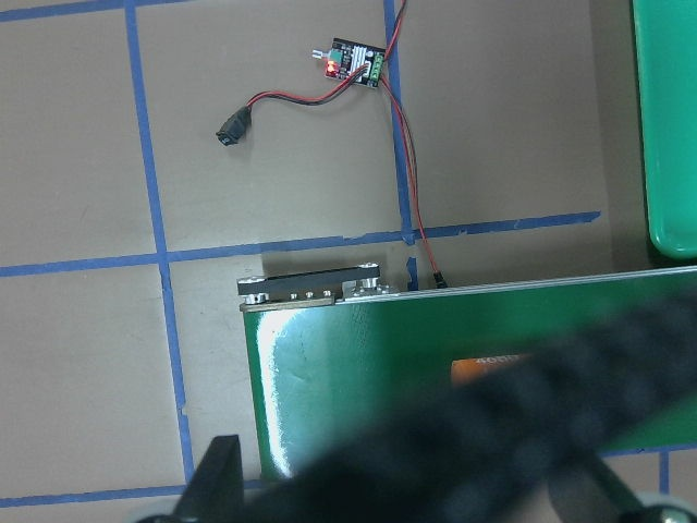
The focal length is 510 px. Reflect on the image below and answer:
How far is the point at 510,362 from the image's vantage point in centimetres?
18.1

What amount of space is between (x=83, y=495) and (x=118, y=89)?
1.363 feet

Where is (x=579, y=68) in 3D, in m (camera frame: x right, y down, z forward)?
(0.203, -0.177, 0.463)

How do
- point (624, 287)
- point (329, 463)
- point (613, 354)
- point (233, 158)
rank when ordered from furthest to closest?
point (233, 158) → point (624, 287) → point (613, 354) → point (329, 463)

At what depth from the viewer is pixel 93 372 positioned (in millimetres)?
517

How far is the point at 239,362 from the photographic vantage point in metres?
0.51

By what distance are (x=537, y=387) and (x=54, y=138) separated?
49.0 centimetres

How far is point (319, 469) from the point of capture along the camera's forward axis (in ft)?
0.44

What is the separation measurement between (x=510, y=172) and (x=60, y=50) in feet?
1.41

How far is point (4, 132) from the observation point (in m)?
0.47

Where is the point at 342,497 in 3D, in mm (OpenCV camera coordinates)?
(-4, 59, 128)

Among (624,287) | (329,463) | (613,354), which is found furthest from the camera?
(624,287)

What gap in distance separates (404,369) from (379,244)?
0.13 metres

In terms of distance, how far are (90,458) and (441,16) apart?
559mm

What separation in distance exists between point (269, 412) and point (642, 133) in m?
0.41

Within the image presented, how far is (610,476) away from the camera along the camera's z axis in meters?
0.13

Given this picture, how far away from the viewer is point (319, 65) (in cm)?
46.3

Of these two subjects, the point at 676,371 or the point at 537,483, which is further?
the point at 676,371

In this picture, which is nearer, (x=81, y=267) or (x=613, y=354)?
(x=613, y=354)

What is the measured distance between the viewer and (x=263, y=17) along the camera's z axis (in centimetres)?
45.6

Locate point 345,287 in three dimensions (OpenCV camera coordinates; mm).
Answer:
(-10, 21, 449)

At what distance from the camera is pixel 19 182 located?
1.582ft

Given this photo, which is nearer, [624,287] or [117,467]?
[624,287]
